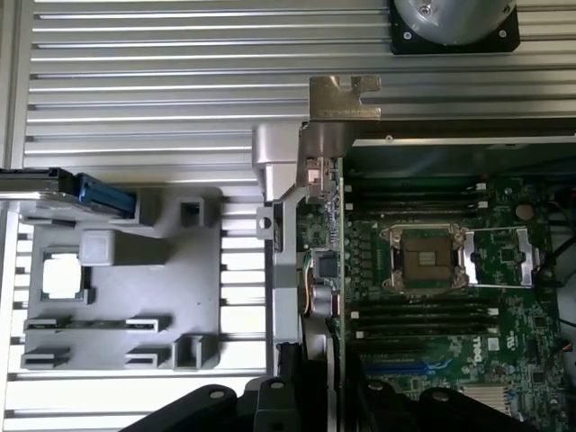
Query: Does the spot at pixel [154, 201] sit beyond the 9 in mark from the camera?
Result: yes
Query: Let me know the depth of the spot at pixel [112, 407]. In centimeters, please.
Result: 39.5 cm
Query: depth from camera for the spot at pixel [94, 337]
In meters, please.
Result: 0.399 m
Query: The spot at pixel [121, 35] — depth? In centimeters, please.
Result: 45.0 cm
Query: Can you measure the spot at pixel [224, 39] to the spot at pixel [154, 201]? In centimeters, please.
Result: 22.5 cm
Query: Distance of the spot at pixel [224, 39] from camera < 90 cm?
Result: yes
